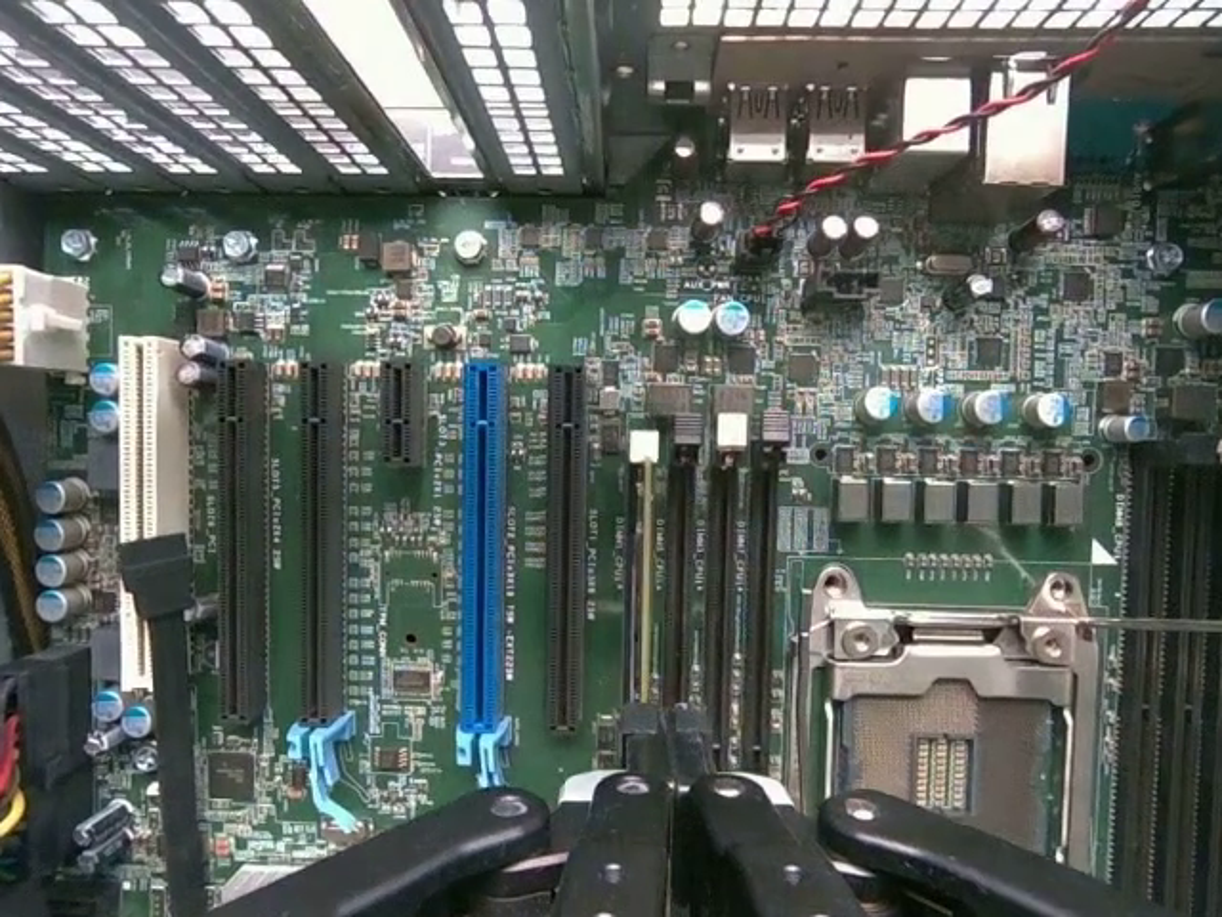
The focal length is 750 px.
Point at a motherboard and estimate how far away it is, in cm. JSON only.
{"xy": [516, 469], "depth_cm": 19.0}
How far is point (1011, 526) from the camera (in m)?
0.187
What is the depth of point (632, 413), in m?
0.189
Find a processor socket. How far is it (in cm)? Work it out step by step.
Pixel: (961, 711)
Opposite edges: (801, 712), (1097, 722)
Span in the image = sqrt((1097 - 801)^2 + (722 - 712)^2) = 296 px
Actual span: about 7.5 cm
Depth = focal length * actual span / span in the image = 750 * 7.5 / 296 = 19.0 cm
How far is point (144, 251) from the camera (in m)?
0.191
